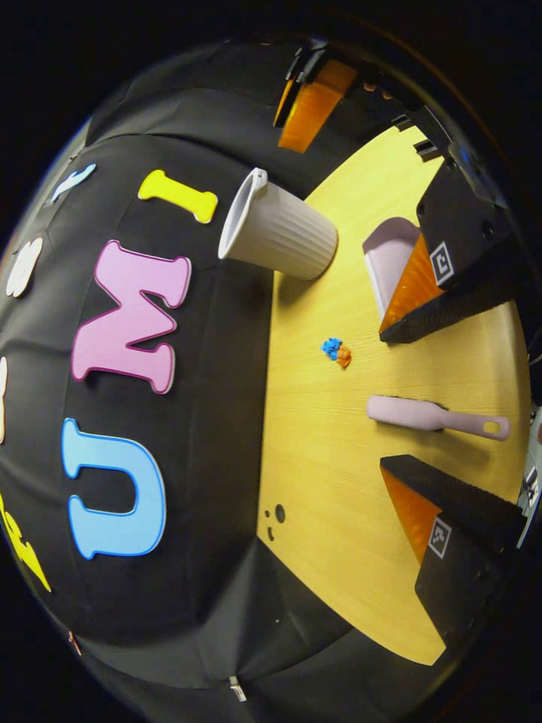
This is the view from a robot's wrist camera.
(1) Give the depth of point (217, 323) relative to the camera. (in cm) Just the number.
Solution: 57.4
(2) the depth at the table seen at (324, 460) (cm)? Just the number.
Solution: 42.4
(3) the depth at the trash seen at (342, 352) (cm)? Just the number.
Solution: 41.6
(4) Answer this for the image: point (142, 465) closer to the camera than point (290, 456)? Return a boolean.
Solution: true
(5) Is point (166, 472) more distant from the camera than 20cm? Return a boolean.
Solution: true
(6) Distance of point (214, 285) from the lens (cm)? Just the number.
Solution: 57.8
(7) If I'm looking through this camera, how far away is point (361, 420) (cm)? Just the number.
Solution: 36.1
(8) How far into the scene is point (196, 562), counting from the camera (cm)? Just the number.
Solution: 40.6
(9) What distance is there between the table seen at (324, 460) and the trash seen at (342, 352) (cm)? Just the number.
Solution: 21.0
